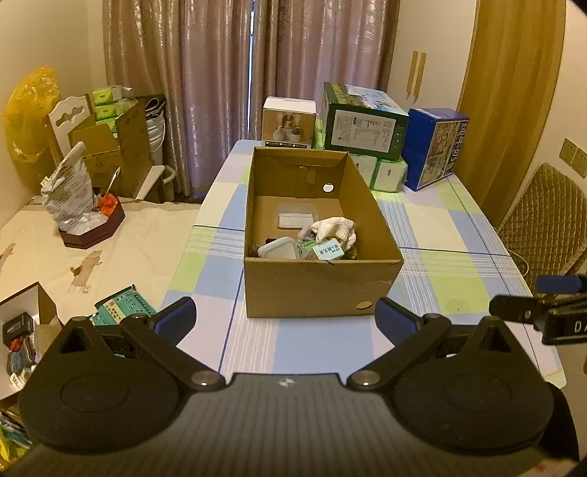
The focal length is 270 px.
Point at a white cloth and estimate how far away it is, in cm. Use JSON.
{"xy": [335, 227], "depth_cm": 47.2}
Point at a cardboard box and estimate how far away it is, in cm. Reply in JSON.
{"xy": [288, 179], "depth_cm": 62.1}
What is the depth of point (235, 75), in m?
1.43
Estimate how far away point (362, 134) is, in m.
0.62
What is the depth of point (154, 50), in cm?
128.4
